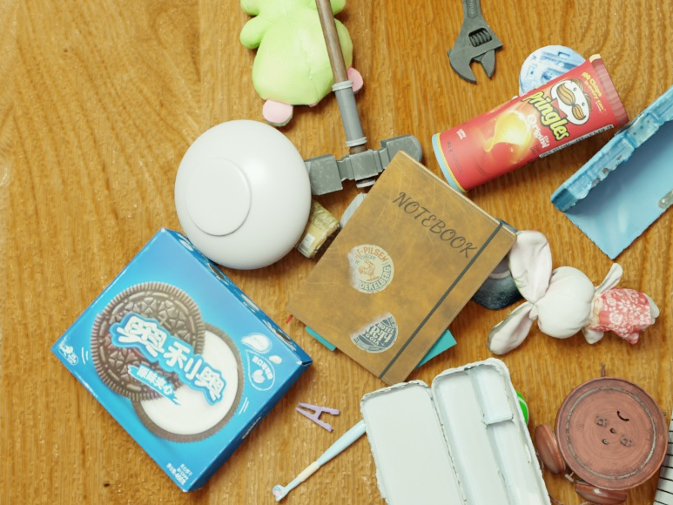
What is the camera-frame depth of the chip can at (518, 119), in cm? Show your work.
Edge pixels: (440, 166), (615, 87)
Real size across the line of sight ~ 22.6 cm
Size in the image = sqrt((615 - 440)**2 + (166 - 87)**2) = 192 px
Focal length ~ 800 px
Depth = focal length * real size / size in the image = 800 * 22.6 / 192 = 94.2 cm
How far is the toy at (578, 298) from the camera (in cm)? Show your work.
Edge pixels: (498, 323), (654, 323)
Real size across the line of sight ~ 17.8 cm
Size in the image = 654 - 498 = 156 px
Depth = focal length * real size / size in the image = 800 * 17.8 / 156 = 91.3 cm
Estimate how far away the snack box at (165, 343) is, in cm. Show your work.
Edge pixels: (105, 288), (252, 430)
Real size across the line of sight ~ 23.7 cm
Size in the image = sqrt((252 - 105)**2 + (430 - 288)**2) = 204 px
Depth = focal length * real size / size in the image = 800 * 23.7 / 204 = 92.9 cm
